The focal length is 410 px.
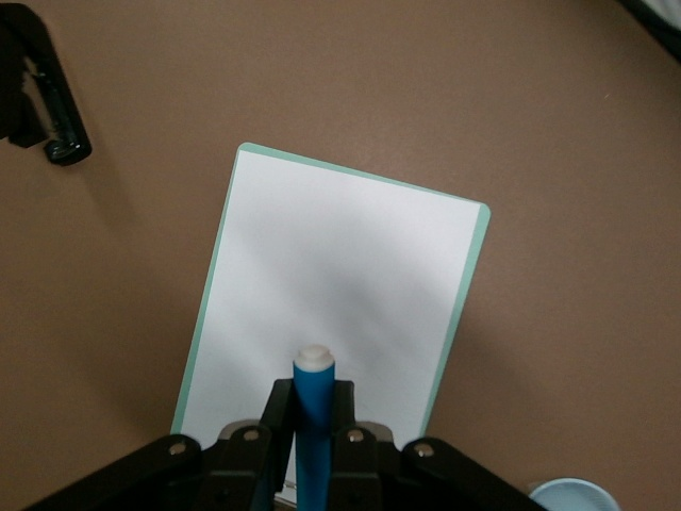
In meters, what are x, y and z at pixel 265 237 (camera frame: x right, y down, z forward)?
(-0.068, -0.017, 0.362)

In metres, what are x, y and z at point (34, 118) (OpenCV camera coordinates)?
(-0.252, -0.113, 0.333)

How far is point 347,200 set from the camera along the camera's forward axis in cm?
35.2

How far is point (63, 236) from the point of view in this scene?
38.8 centimetres

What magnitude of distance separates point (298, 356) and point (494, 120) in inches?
10.74

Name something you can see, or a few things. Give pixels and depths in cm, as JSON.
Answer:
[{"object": "blue marker", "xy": [314, 425], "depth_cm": 15.1}]

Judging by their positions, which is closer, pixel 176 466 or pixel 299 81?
pixel 176 466

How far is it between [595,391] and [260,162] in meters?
0.342

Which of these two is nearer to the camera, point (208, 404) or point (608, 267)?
point (608, 267)

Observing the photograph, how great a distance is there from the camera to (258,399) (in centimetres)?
37.1

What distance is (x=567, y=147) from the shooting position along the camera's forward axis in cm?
32.9

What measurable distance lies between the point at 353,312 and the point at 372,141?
14.7 cm

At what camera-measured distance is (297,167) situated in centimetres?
35.5

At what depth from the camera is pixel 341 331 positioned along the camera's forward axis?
0.358 meters

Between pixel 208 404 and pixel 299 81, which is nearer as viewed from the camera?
pixel 299 81

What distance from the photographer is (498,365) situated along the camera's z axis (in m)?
0.346

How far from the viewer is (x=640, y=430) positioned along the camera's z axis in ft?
1.099

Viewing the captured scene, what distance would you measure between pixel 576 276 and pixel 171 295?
35.1 cm
